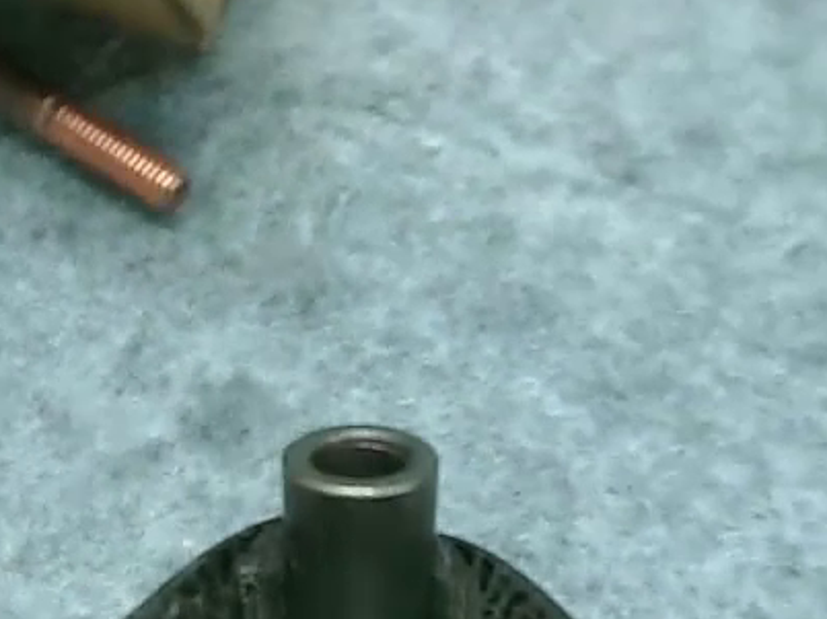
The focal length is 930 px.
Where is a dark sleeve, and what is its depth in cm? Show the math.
Location: (358, 541)
Opposite edges: (283, 583), (440, 584)
Apparent span = √((440 − 283)² + (584 − 583)²) = 157 px
Physical span ≈ 1.9 cm
Distance from the camera = focal length × physical span / apparent span = 930 × 1.9 / 157 = 11.3 cm
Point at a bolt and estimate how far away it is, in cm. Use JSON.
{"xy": [9, 89], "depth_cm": 17.9}
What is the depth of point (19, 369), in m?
0.186
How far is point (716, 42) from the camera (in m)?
0.175
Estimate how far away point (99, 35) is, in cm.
18.6
